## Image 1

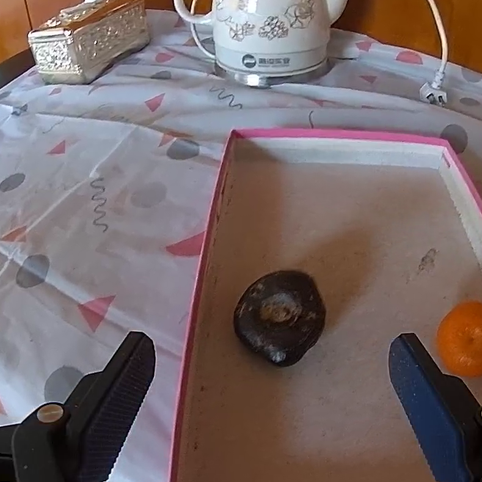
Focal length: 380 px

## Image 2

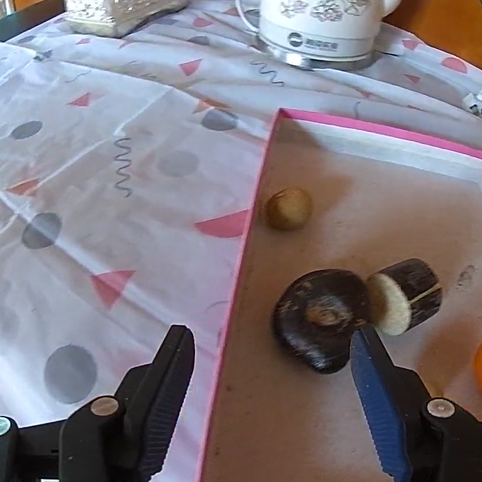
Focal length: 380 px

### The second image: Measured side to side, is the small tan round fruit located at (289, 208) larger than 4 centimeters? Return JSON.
{"result": false}

